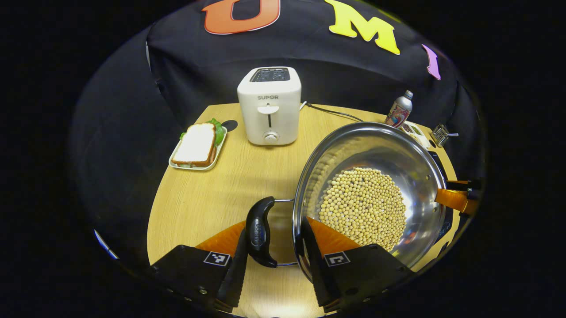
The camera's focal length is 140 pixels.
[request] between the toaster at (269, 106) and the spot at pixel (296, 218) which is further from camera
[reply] The toaster at (269, 106)
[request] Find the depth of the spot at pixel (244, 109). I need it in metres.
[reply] ~0.243 metres
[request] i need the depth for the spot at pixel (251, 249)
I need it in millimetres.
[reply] ~93 millimetres
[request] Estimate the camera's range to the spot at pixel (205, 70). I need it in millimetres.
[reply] ~356 millimetres
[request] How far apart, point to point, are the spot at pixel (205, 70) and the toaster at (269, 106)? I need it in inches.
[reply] ~15.2 inches
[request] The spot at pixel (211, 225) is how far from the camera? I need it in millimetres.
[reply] ~203 millimetres
